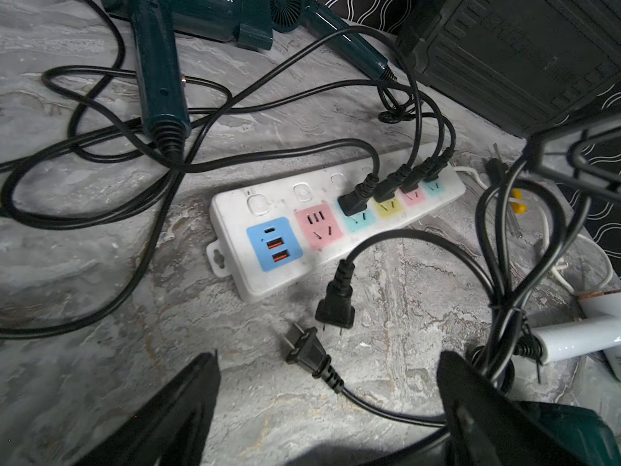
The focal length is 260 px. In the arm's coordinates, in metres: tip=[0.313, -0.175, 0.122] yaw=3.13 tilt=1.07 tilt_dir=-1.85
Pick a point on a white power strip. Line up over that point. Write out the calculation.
White power strip: at (270, 278)
Where the gripper would land: (261, 377)
Gap right in the picture ≈ -0.008 m, after correcting for the viewing angle (in raw pixels, the point is right of the landing spot)
Gap up in the picture ≈ 0.055 m
Picture right, in the arm's axes = (cos(yaw), sin(yaw)) = (cos(3.13), sin(3.13)) = (-1.000, 0.012)
Picture up, in the arm's axes = (-sin(yaw), cos(yaw)) = (-0.012, -1.000)
Move = gap right · picture right + gap up · picture up = -0.008 · (-1.000, 0.012) + 0.055 · (-0.012, -1.000) = (0.007, -0.055) m
New position = tip + move = (0.313, -0.175) + (0.007, -0.055) = (0.320, -0.230) m
Distance to move = √(0.007² + (-0.055)²) = 0.055 m
Lined up already (within 0.02 m)? 0.055 ≥ 0.02, so no
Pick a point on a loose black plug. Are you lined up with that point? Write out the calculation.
Loose black plug: at (306, 351)
Where the gripper would land: (261, 377)
Gap right in the picture ≈ 0.026 m
Gap up in the picture ≈ 0.014 m
Picture right, in the arm's axes = (cos(yaw), sin(yaw)) = (cos(3.13), sin(3.13)) = (-1.000, 0.012)
Picture up, in the arm's axes = (-sin(yaw), cos(yaw)) = (-0.012, -1.000)
Move = gap right · picture right + gap up · picture up = 0.026 · (-1.000, 0.012) + 0.014 · (-0.012, -1.000) = (-0.026, -0.014) m
New position = tip + move = (0.313, -0.175) + (-0.026, -0.014) = (0.287, -0.189) m
Distance to move = √((-0.026)² + (-0.014)²) = 0.030 m
Lined up (within 0.02 m)? 0.030 ≥ 0.02, so no
